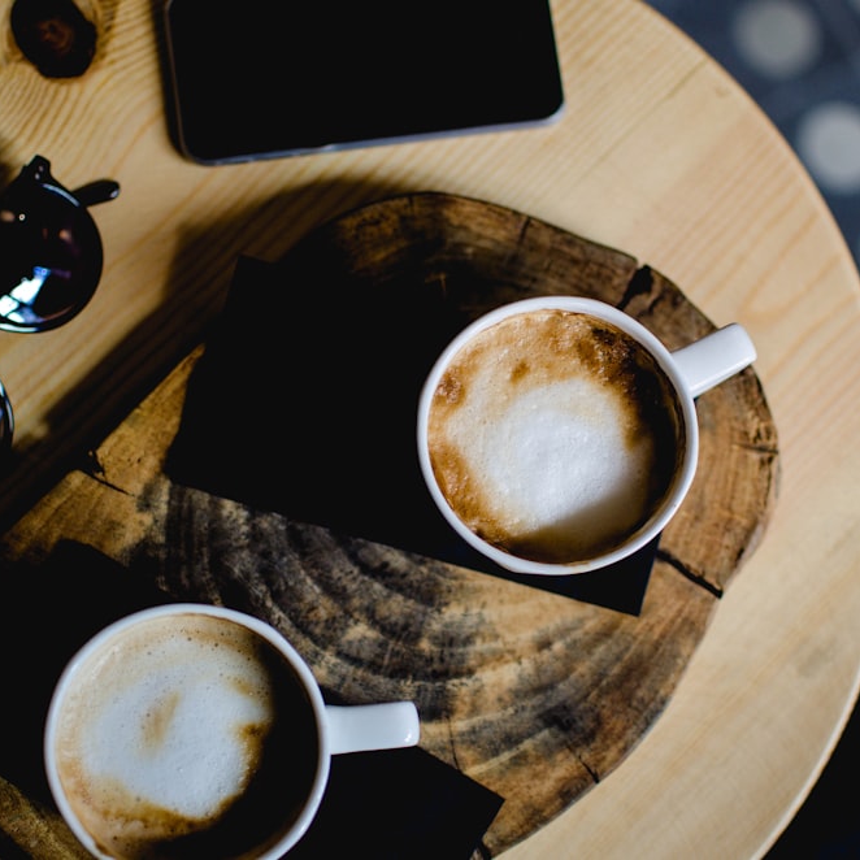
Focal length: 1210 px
distance from the white ceramic cup at pixel [561, 452] to the dark napkin at pixel [341, 417] is roughly 3 inches
Going straight from the sunglasses lens at pixel [37, 259] to pixel [389, 450] covers 6 inches.
Looking through the camera, the white ceramic cup at pixel [561, 452] is about 16 inches away.
The image puts the sunglasses lens at pixel [37, 259] at a depth of 17 inches.
The camera sees the dark napkin at pixel [341, 417] at a depth of 16 inches.
The distance from the camera to pixel [196, 460] is 16 inches.
